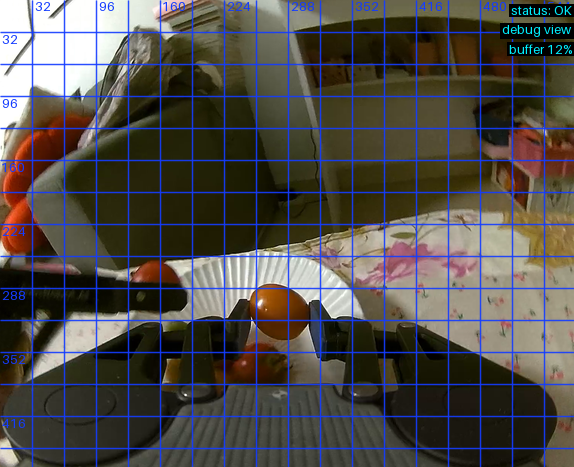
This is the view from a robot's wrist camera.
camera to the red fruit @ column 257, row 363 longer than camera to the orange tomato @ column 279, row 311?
yep
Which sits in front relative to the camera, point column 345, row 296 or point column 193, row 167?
point column 345, row 296
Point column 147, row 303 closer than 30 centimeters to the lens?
yep
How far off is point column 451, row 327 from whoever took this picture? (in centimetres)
19.5 centimeters
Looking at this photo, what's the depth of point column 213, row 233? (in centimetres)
64.7 centimeters
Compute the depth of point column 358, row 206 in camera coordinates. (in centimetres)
104.5 centimeters
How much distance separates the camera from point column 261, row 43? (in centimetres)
86.4 centimeters
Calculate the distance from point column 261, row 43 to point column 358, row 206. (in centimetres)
71.6 centimeters
